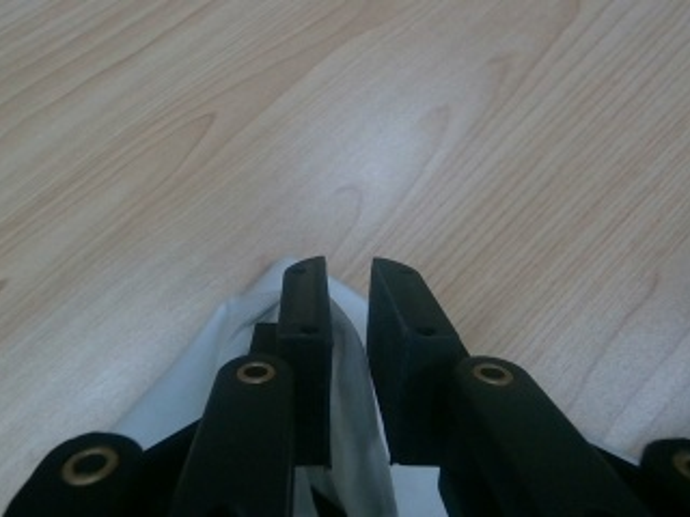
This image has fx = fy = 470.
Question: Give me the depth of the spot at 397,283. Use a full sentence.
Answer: The spot at 397,283 sits 9 centimetres from the camera.

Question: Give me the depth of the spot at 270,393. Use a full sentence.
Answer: The spot at 270,393 sits 7 centimetres from the camera.

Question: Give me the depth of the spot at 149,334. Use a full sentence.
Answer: The spot at 149,334 sits 15 centimetres from the camera.

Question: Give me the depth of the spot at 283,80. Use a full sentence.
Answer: The spot at 283,80 sits 19 centimetres from the camera.

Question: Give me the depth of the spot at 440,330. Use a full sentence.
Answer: The spot at 440,330 sits 8 centimetres from the camera.

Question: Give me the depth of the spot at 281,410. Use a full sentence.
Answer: The spot at 281,410 sits 6 centimetres from the camera.

